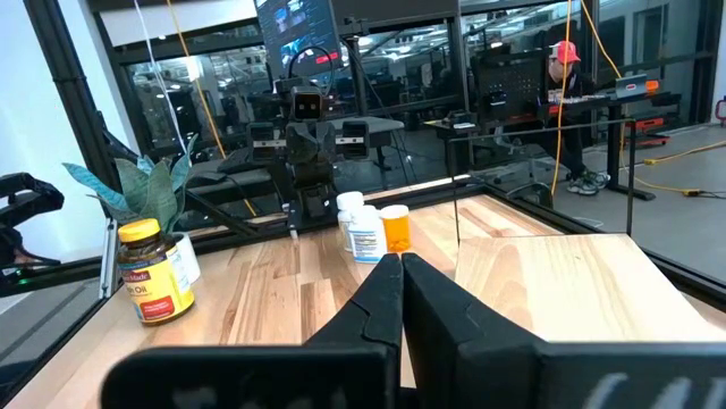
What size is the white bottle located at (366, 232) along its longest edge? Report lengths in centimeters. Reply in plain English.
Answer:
I'd say 8.5cm.
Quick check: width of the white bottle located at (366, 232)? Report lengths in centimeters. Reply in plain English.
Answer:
About 5.4cm, judging by the image.
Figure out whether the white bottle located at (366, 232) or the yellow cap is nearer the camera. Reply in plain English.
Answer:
The yellow cap is nearer.
